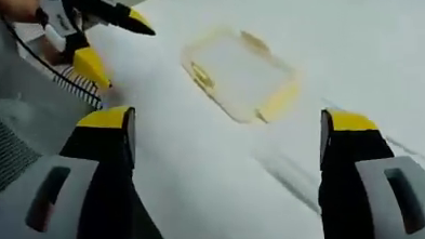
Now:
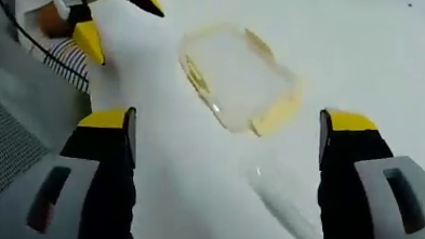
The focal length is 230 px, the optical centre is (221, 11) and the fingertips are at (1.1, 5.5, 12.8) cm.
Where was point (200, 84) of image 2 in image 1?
[206, 83]
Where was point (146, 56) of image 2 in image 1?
[150, 69]
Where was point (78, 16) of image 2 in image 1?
[75, 44]
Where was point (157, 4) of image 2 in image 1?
[147, 24]
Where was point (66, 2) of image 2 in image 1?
[60, 33]
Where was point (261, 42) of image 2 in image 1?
[257, 41]
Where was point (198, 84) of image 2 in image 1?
[204, 84]
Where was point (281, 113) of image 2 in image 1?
[282, 100]
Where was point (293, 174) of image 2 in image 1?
[301, 152]
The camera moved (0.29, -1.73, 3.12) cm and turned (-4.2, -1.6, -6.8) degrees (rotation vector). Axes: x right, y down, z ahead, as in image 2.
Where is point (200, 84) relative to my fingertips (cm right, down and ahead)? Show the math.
Match in image 1: (206, 83)
Lens distortion: small
With the camera's turn undone = (206, 83) rotated by (4.2, 1.6, 6.8) degrees = (205, 63)
Parallax in y = 63 - 84 = -21 px
Pixels from centre = 63 - 11 = 52 px
Depth = (focal length * move down - pixels from centre * move ahead) / parallax = (230 * (-1.73) - 52 * 3.12) / (-21) = (-397.9 - 162.24) / (-21) = -560.14 / (-21) = 26.7 cm
Right of the camera ~ -2.5 cm
Down from the camera ~ 8.9 cm
Offset = (right, down, depth) - fingertips = (-2.5, 8.9, 26.7) - (1.1, 5.5, 12.8) = (-3.6, 3.4, 13.9) cm
Is that point where the fingertips would close? no
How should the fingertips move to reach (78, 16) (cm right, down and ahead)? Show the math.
Match in image 1: (75, 44)
Lens distortion: too large to triangulate
Estimated depth ~ 21.2 cm
Right of the camera ~ -15.3 cm
Down from the camera ~ 0.6 cm
Offset = (right, down, depth) - fingertips = (-15.3, 0.6, 21.2) - (1.1, 5.5, 12.8) = (-16.4, -4.9, 8.4) cm
Is that point where the fingertips would close? no
